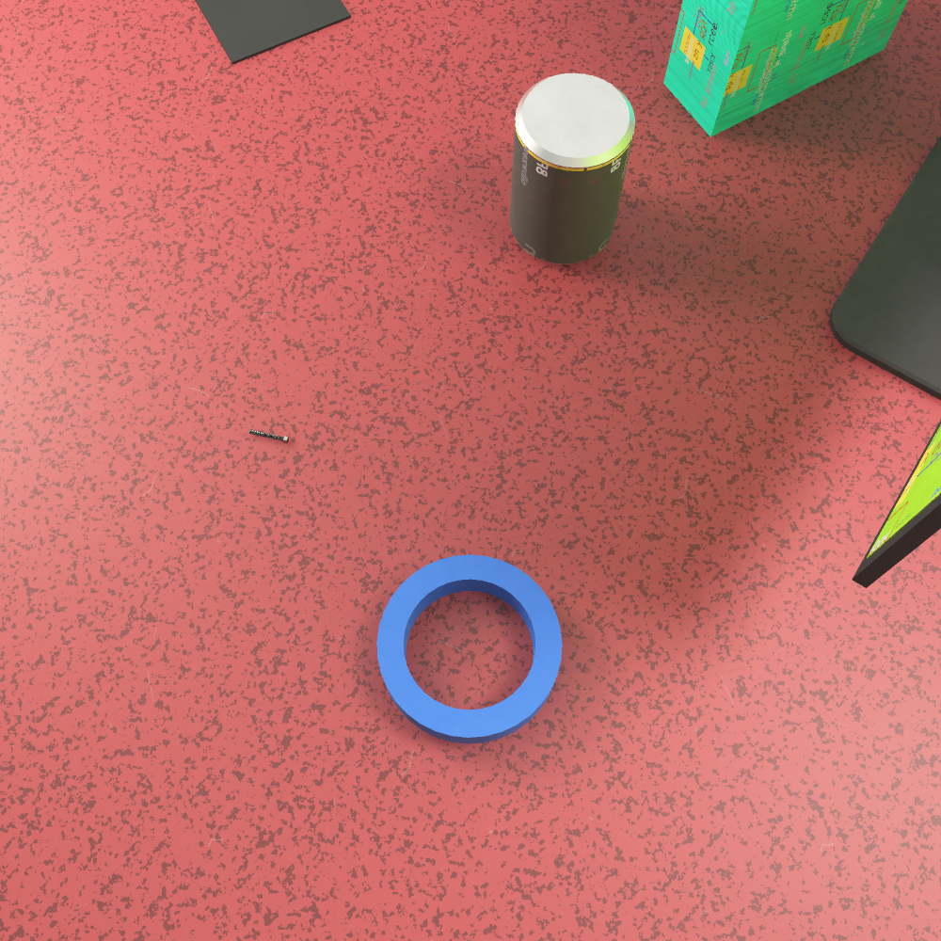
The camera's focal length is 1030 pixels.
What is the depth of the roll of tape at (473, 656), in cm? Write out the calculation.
Actual span ≈ 10.8 cm
Endpoints: (428, 564), (511, 732)
Span in pixels = √((511 - 428)² + (732 - 564)²) = 187 px
Distance from the camera = focal length · actual span / span in pixels = 1030 · 10.8 / 187 = 59.5 cm
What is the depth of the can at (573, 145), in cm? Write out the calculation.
Actual span ≈ 12.4 cm
Endpoints: (566, 263), (578, 73)
Span in pixels = √((578 - 566)² + (263 - 73)²) = 190 px
Distance from the camera = focal length · actual span / span in pixels = 1030 · 12.4 / 190 = 67.2 cm
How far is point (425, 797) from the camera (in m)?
0.582
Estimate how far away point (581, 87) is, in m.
0.641
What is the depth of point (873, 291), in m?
0.700
